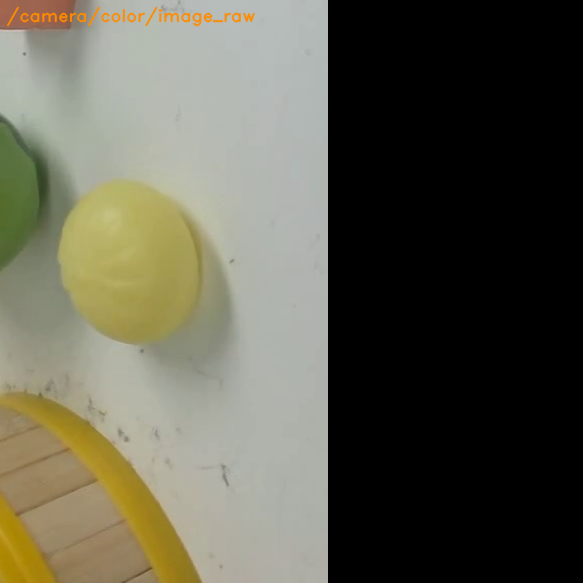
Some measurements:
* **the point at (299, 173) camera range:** 282 millimetres
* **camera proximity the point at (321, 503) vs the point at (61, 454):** the point at (321, 503)
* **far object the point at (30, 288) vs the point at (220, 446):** the point at (30, 288)
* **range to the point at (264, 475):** 317 millimetres
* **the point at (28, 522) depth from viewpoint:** 332 millimetres
